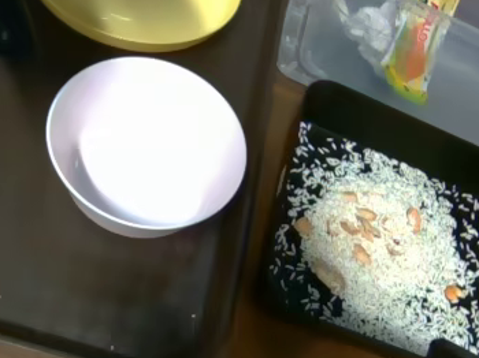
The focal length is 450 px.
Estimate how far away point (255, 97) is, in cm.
36.3
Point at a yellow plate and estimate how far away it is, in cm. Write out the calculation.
Location: (145, 12)
Endpoints: (54, 12), (234, 12)
Size in pixels = 234 - 54 = 180 px
Physical size ≈ 14.5 cm
Depth = focal length * physical size / size in pixels = 450 * 14.5 / 180 = 36.2 cm
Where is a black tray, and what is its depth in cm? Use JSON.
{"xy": [340, 109], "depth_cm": 35.7}
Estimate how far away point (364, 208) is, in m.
0.343
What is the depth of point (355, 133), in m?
0.367
